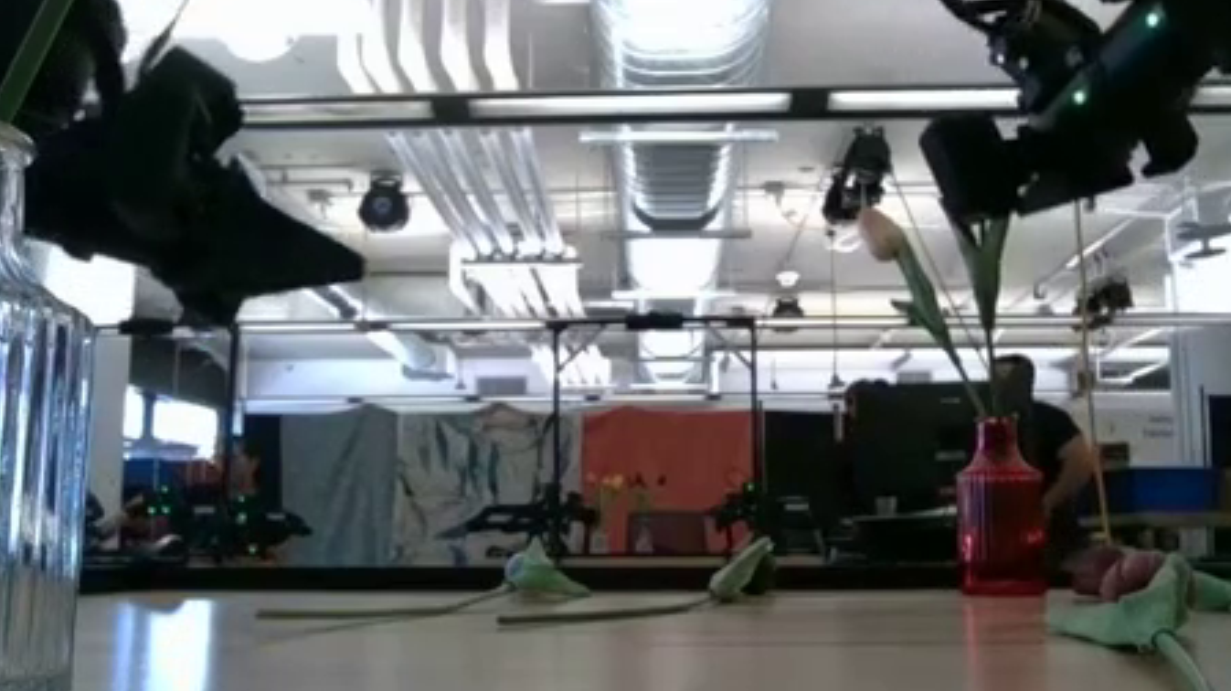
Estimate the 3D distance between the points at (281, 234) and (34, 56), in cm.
13.8
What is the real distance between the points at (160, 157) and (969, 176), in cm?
42.8
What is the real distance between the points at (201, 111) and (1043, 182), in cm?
53.6
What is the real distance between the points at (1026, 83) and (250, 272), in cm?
46.6
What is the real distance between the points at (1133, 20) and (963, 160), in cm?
10.6
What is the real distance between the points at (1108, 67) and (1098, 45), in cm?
1.8
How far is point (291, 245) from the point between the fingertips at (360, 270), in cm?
3.7
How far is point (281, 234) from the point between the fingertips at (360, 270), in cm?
4.3
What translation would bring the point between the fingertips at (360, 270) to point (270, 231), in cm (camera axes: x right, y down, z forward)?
-4.0, -1.5, -2.3
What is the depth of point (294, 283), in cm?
47.7
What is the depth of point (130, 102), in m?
0.379
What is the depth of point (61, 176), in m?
0.425
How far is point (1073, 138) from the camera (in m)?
0.534
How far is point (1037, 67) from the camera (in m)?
0.543
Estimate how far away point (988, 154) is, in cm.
53.5
